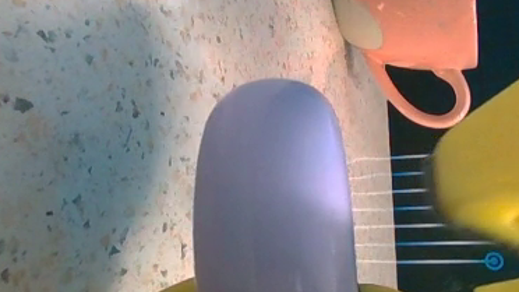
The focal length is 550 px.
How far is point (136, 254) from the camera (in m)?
0.11
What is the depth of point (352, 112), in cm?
35.0
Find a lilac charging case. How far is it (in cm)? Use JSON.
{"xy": [275, 242], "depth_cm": 6.2}
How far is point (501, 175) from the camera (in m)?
0.07
